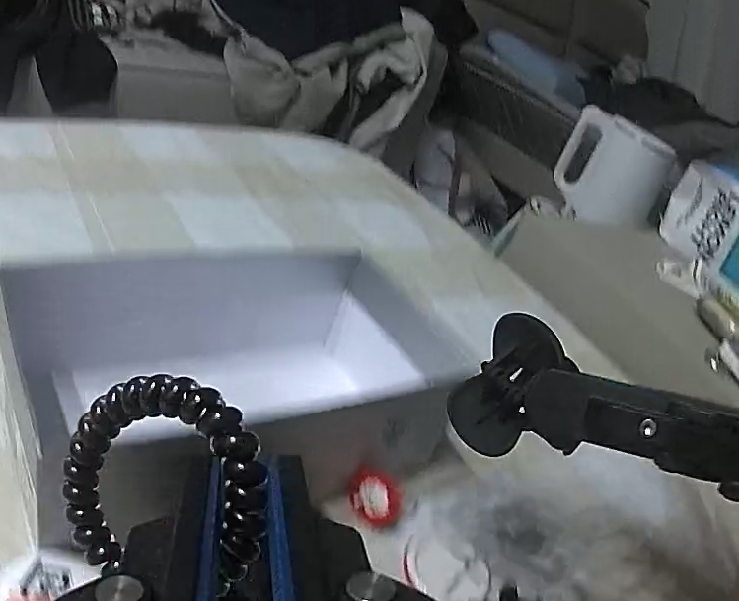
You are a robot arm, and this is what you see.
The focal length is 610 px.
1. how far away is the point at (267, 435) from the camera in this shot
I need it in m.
About 0.194 m from the camera.
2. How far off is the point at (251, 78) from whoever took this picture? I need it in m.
Close to 1.191 m.
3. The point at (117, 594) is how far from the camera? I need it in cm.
I'd estimate 7.0 cm.
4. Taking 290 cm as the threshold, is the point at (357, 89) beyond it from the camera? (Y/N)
N.
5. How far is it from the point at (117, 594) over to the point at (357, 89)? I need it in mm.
Roughly 1423 mm.
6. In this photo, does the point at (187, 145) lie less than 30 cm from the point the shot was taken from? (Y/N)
N.
